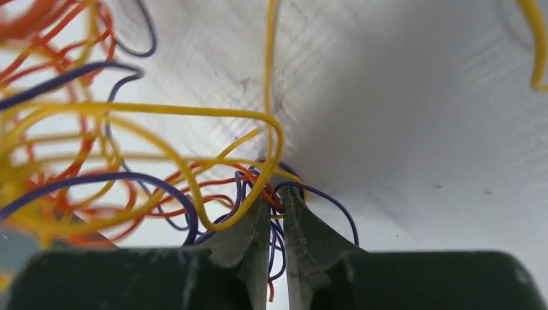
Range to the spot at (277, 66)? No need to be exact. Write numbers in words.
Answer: eleven centimetres
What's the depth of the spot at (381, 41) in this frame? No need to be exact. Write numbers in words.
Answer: ten centimetres
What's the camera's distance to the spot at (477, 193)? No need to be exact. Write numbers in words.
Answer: eleven centimetres
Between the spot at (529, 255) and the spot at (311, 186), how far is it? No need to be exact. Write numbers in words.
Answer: nine centimetres
